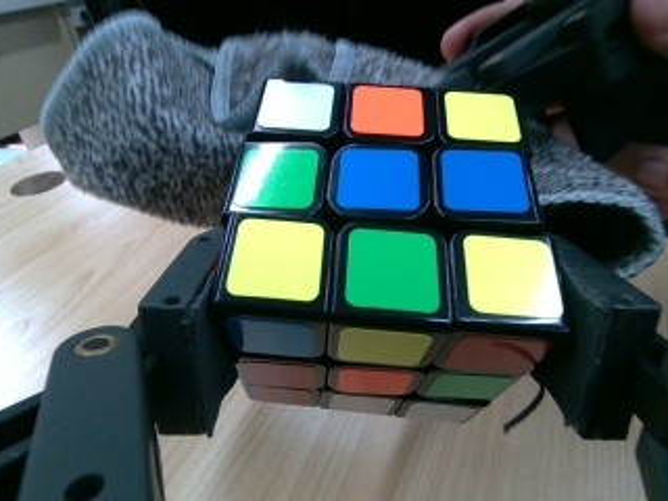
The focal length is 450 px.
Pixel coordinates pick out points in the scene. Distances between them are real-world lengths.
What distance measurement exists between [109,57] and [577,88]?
0.133m

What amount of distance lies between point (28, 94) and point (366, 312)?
1.869m

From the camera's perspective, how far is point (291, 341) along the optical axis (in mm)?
81

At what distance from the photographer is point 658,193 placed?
152 mm

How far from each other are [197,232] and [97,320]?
98mm

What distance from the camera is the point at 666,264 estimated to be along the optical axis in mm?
279

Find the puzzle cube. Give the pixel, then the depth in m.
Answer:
(389, 224), 0.085 m

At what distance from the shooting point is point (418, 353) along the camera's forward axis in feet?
0.266

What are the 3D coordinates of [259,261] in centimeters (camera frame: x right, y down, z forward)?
(-1.3, 0.2, 7.9)

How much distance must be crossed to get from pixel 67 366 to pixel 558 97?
0.454 ft

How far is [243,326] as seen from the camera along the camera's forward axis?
7.9 cm

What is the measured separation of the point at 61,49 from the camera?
5.168ft

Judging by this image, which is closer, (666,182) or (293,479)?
(666,182)

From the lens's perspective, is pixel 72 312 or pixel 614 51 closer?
pixel 614 51

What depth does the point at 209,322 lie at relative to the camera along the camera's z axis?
7.8cm

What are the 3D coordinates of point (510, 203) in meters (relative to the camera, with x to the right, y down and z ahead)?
(0.033, -0.009, 0.085)

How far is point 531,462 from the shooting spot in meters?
0.182

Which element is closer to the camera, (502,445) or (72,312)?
(502,445)
